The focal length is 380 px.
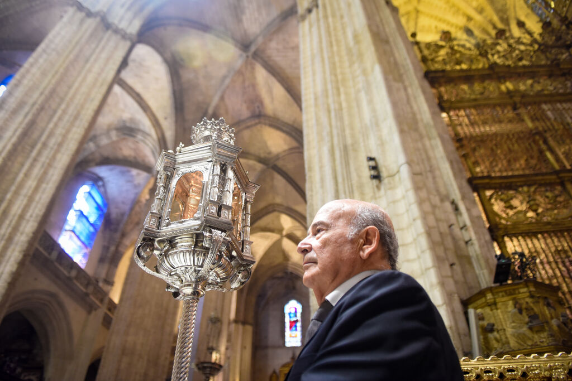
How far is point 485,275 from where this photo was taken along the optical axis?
128 inches

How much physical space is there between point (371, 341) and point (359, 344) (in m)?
0.02

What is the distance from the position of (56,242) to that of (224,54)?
7.63m

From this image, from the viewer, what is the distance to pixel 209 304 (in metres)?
12.1

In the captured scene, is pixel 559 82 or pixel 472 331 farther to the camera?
pixel 559 82

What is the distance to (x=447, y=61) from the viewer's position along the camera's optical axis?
660 centimetres

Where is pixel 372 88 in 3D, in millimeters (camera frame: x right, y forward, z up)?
(1008, 4379, 1180)

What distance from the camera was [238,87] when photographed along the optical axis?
13.3 metres

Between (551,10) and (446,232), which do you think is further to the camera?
(551,10)

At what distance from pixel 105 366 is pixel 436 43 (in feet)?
30.5

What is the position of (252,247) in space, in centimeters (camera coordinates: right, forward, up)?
(-150, 1697, -259)

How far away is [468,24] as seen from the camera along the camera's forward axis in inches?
425

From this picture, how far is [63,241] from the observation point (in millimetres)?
11977

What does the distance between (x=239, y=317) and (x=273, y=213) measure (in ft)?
17.2

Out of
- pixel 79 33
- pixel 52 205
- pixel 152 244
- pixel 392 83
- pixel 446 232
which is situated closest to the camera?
pixel 152 244

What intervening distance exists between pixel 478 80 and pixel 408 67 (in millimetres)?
1741

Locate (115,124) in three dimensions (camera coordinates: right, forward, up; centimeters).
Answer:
(-609, 1350, 238)

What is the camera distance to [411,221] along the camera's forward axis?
3178 millimetres

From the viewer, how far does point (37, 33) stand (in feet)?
34.8

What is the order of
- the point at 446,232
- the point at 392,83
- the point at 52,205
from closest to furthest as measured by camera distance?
the point at 446,232, the point at 392,83, the point at 52,205

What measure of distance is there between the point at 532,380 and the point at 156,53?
1292 cm

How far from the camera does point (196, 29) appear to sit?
12047mm
